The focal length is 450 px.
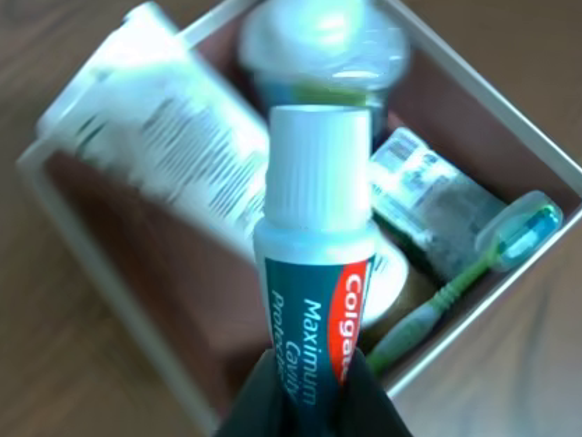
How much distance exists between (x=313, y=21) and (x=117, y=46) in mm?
98

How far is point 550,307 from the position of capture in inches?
10.51

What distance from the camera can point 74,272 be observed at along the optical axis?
0.295 m

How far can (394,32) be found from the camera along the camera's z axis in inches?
8.30

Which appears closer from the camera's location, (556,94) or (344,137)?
(344,137)

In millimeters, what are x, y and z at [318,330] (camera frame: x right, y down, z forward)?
(4, 17, 68)

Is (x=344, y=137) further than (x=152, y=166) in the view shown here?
No

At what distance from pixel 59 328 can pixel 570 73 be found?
380 mm

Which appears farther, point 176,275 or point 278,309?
point 176,275

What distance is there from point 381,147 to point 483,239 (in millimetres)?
91

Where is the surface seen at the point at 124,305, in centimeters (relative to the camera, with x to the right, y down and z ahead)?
(-7.3, 3.8, 20.1)

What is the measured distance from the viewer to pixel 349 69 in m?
0.203

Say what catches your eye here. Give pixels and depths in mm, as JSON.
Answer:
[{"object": "toothpaste tube", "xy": [313, 263], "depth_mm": 63}]

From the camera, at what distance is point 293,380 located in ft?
0.238

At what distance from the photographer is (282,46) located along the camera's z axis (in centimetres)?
19.2

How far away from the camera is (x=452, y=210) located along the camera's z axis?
255 millimetres

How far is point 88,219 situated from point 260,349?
0.122 metres

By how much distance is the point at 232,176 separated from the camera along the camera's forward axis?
0.216 meters
